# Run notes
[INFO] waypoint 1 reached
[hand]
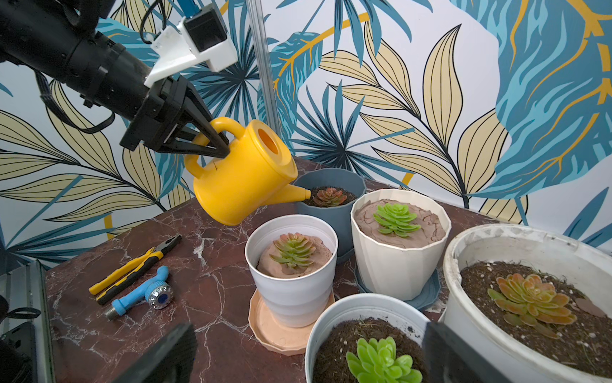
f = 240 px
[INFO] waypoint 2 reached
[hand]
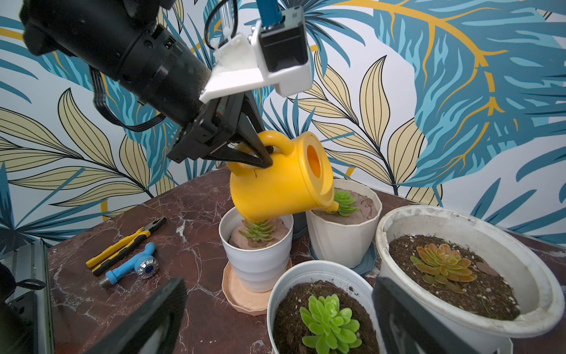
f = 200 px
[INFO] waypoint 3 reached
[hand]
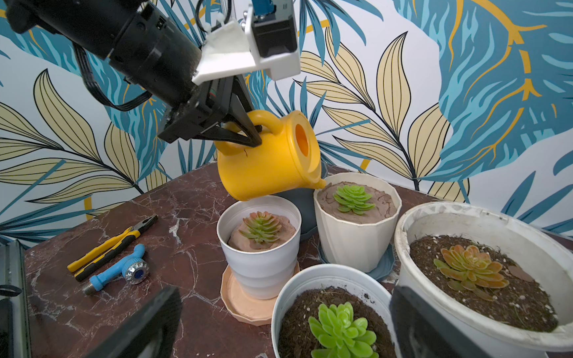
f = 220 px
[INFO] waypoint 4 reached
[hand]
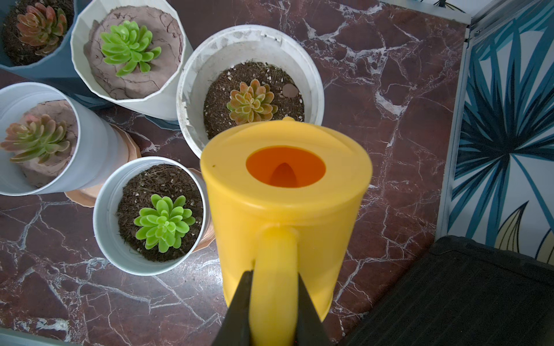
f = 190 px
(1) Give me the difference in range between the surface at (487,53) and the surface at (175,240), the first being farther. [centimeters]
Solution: 16.6
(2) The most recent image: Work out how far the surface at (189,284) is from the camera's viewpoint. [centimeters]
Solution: 34.3
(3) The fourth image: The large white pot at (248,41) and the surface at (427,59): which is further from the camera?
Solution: surface at (427,59)
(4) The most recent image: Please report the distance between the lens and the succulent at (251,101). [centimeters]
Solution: 24.2
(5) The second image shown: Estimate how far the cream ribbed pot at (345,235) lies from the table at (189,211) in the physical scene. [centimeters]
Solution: 46.1
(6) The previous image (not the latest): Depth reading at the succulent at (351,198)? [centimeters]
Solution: 36.7
